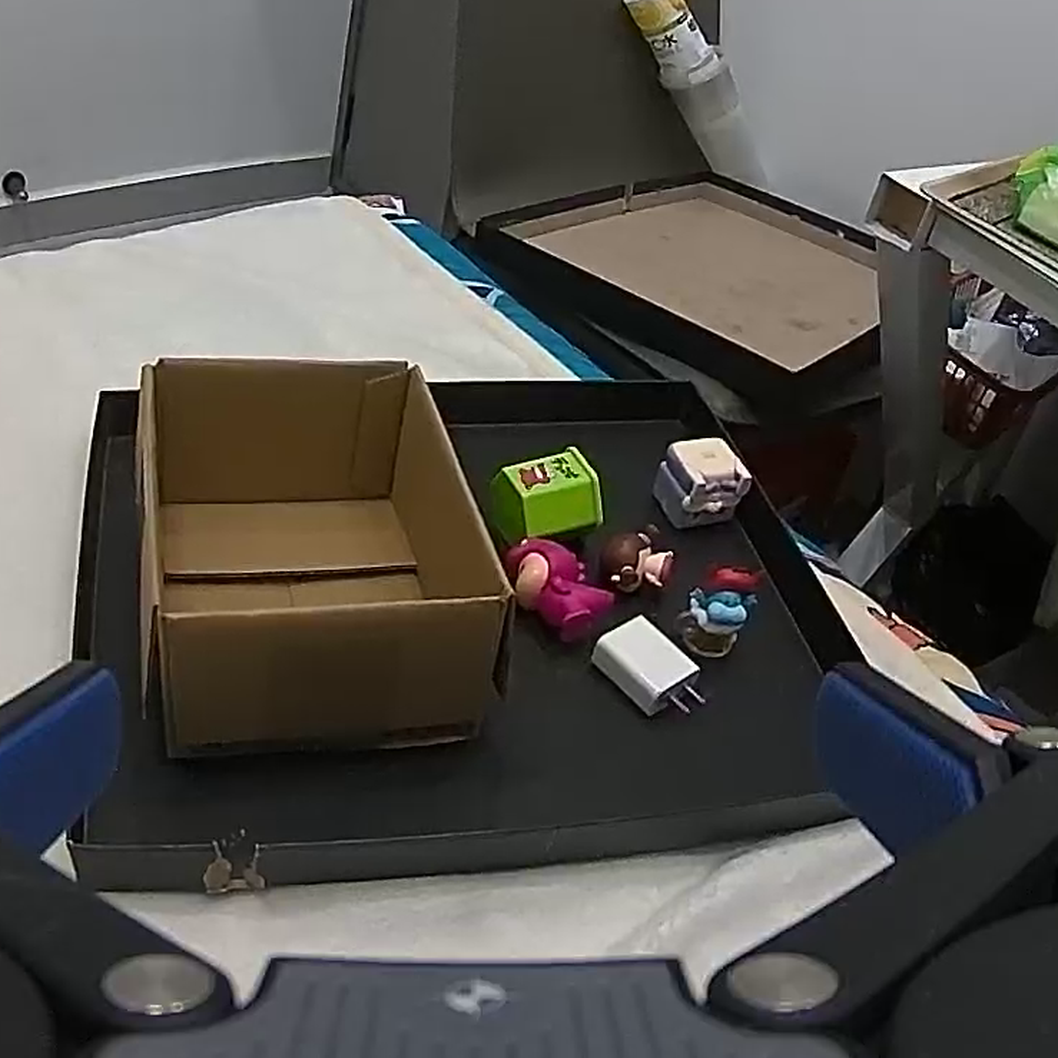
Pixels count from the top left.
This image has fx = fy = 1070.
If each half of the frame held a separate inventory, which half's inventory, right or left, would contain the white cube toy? Right
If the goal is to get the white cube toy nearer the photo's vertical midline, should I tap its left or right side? Right
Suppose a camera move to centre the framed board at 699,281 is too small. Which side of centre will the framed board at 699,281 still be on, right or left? Right
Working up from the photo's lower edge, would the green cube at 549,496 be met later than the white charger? Yes
